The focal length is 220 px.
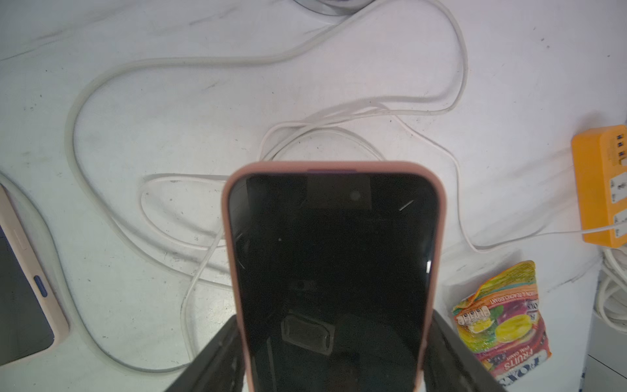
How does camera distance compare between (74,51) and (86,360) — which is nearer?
(74,51)

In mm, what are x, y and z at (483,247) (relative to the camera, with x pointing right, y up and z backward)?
(213, -63, -292)

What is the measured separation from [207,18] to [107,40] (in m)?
0.085

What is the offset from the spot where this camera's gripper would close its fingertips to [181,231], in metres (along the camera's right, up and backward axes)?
(-0.138, 0.018, -0.120)

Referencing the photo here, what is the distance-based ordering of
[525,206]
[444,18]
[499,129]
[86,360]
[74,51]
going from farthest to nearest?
1. [525,206]
2. [499,129]
3. [444,18]
4. [86,360]
5. [74,51]

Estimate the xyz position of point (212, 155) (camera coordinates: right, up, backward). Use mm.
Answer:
(-107, 37, -213)

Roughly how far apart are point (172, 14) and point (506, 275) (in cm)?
46.1

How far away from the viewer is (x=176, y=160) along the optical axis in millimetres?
208

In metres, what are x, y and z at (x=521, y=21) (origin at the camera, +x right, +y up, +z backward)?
(0.245, 0.201, -0.269)

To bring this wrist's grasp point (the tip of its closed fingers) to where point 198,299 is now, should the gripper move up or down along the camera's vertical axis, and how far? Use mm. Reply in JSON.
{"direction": "down", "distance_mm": 48}

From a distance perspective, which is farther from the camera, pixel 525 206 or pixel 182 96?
pixel 525 206

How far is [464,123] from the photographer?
10.51 inches

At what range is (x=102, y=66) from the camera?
0.189m

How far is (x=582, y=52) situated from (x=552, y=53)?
2.09 inches

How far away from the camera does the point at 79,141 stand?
0.625 ft

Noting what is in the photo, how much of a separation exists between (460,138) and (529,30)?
0.156 meters

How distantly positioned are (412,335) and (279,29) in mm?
252

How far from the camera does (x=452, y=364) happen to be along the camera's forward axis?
0.220 feet

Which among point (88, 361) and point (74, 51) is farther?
point (88, 361)

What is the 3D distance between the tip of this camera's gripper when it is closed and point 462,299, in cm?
28.4

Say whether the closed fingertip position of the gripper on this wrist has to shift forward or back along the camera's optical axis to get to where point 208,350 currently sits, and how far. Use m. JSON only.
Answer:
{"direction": "back", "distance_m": 0.024}

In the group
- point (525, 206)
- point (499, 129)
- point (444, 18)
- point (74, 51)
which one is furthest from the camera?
point (525, 206)

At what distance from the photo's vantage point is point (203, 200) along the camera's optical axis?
21.6cm

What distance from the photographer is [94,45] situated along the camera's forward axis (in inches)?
7.32

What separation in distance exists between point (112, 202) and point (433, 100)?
343mm

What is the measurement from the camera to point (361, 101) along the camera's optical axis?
23.8 cm

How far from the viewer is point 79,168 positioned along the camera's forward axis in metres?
0.193
